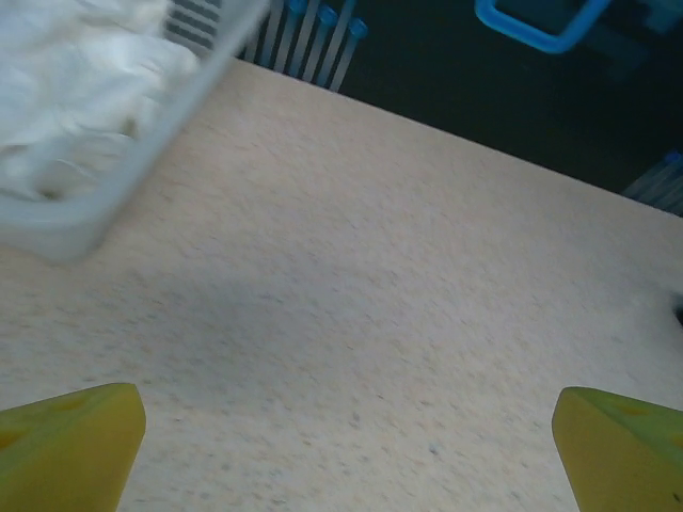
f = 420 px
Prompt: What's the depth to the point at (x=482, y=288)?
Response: 16.7 in

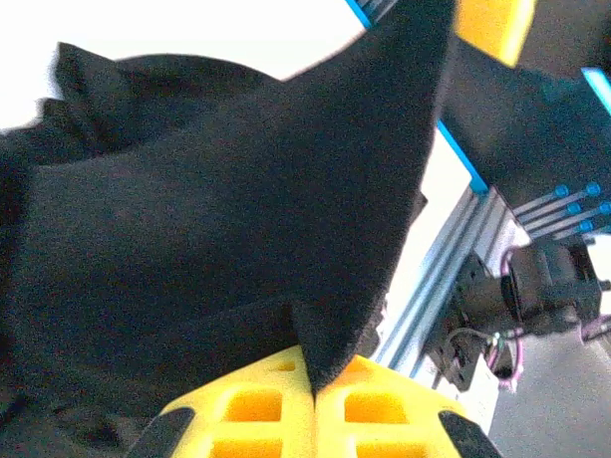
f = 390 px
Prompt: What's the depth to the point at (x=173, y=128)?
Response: 10.2 in

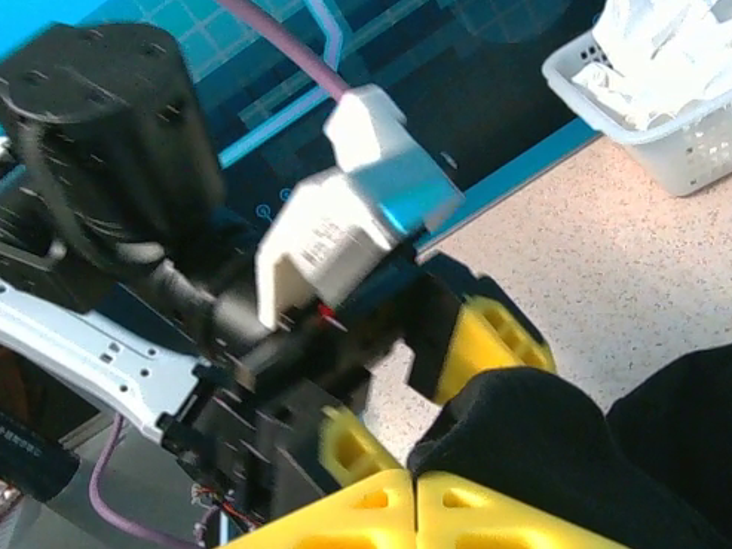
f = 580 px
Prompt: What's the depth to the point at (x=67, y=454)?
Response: 30.9 in

